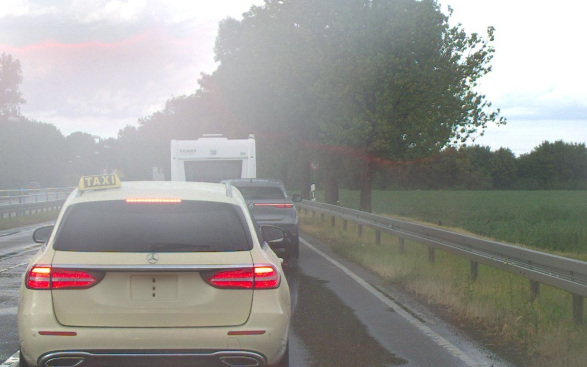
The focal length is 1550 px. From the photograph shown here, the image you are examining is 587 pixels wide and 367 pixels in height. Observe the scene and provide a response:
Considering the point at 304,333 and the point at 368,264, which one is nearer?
the point at 304,333

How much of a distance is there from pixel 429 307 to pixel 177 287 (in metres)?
8.58

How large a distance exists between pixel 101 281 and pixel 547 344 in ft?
16.1

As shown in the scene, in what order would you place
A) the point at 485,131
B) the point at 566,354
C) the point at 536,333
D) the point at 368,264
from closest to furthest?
the point at 566,354
the point at 536,333
the point at 368,264
the point at 485,131

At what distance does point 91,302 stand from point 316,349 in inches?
56.3

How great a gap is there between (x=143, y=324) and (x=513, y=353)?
15.2 feet

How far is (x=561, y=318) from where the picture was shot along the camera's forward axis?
1484 cm

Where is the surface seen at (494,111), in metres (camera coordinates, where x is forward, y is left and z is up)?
(67.06, -8.66, 3.07)

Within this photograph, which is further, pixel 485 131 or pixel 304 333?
pixel 485 131

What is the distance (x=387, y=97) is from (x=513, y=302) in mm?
48061

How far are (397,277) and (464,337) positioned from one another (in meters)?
7.84

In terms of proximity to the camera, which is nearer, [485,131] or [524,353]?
[524,353]

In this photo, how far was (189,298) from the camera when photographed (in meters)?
9.66

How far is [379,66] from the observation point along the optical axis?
6167cm

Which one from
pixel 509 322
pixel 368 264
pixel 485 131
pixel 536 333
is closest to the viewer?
pixel 536 333

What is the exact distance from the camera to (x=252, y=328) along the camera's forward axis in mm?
9666

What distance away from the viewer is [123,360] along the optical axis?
953cm

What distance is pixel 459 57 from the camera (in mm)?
67353

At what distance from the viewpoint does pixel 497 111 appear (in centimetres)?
6700

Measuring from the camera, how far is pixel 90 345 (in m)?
9.55

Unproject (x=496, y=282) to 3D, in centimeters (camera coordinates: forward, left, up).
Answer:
(2018, -263, -127)

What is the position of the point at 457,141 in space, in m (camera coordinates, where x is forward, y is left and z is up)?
(70.94, -7.48, 1.91)

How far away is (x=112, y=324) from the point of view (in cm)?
961
